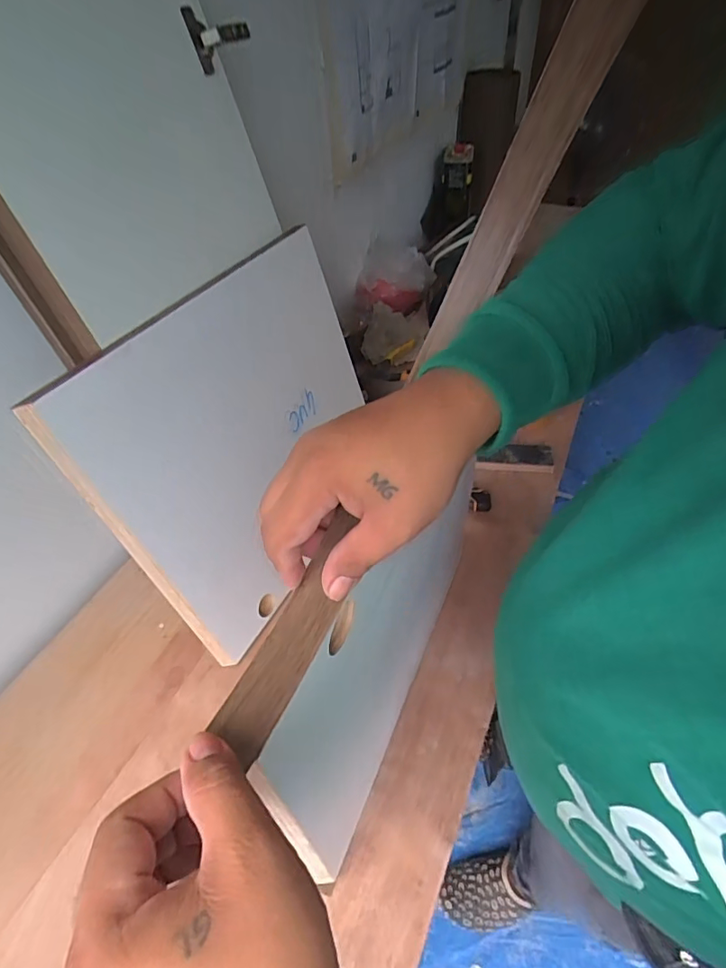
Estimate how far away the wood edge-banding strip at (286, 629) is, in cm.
28.0
